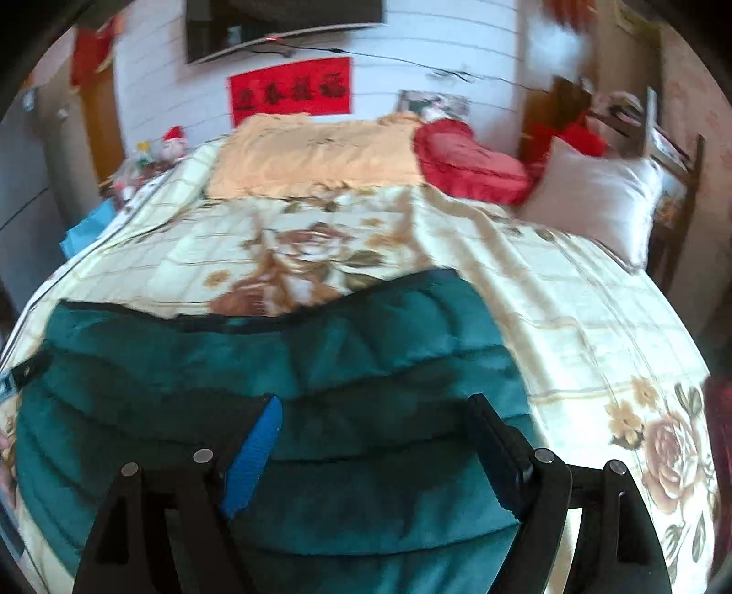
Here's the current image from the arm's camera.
**What depth does the camera see pixel (436, 491) at, in millimeters? Digits only.**
98

**I'd like the distance from the camera to pixel (250, 172). Measure in millimeters. Digits only.**
696

**Distance from camera to pixel (247, 251): does it exceed 300 mm?**
yes

**Which is further off, pixel (284, 342) or pixel (315, 504)?**
pixel (284, 342)

**What is the depth value of pixel (169, 358), in millimeters? Digits only.**
144

**Any idea how far pixel (250, 172) is from pixel (169, 358), in millimeters? Digits only.**
760

